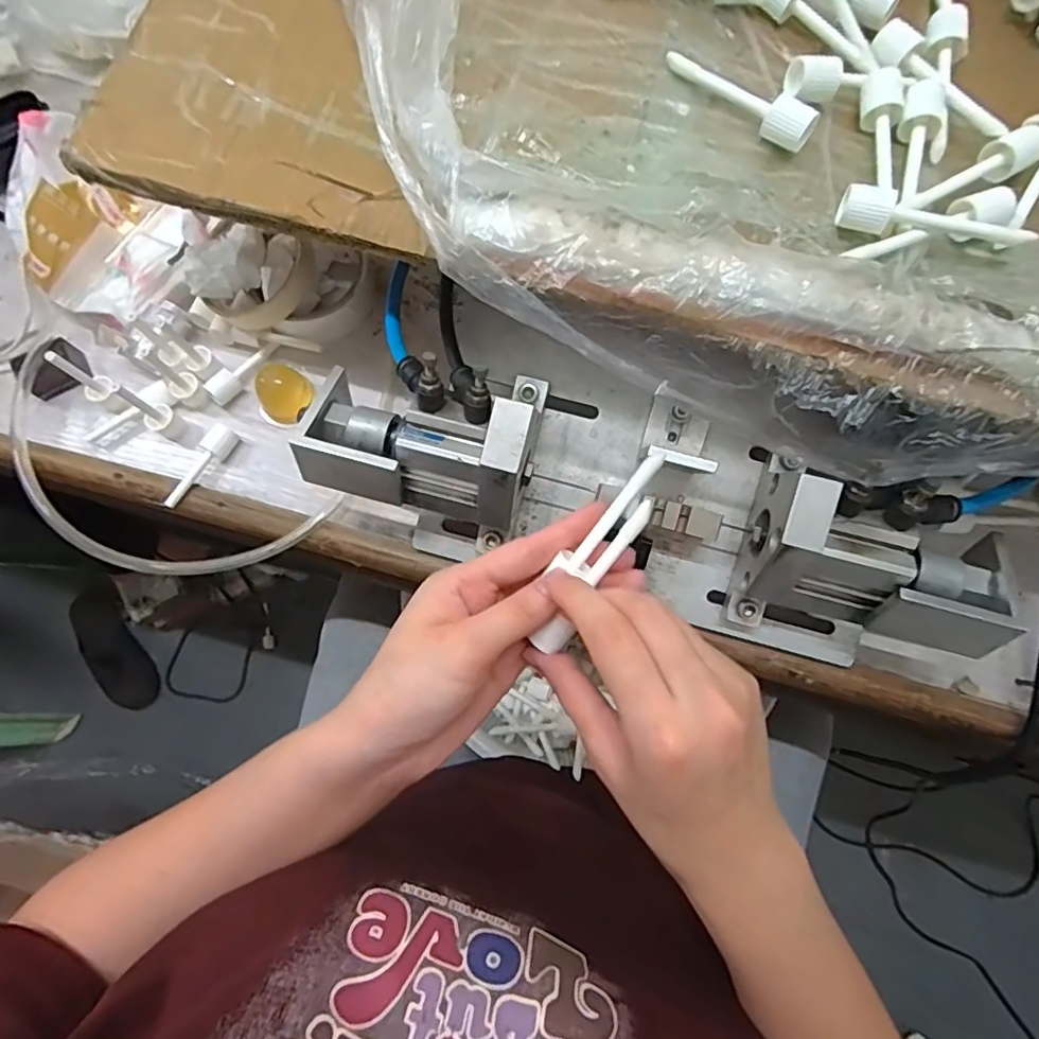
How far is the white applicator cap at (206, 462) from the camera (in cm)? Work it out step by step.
Endpoints: (229, 427), (168, 509)
True span ≈ 6.9 cm
Apparent span = sqrt((229 - 168)^2 + (509 - 427)^2) = 102 px
Focal length ≈ 600 px
Distance from the camera = focal length * true span / apparent span = 600 * 6.9 / 102 = 40.6 cm
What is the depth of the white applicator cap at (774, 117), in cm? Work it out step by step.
Endpoints: (666, 57), (811, 134)
True span ≈ 8.0 cm
Apparent span = sqrt((811 - 666)^2 + (134 - 57)^2) = 164 px
Distance from the camera = focal length * true span / apparent span = 600 * 8.0 / 164 = 29.3 cm
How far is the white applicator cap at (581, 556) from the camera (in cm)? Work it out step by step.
Endpoints: (661, 451), (531, 646)
True span ≈ 10.5 cm
Apparent span = sqrt((661 - 531)^2 + (646 - 451)^2) = 234 px
Distance from the camera = focal length * true span / apparent span = 600 * 10.5 / 234 = 26.9 cm
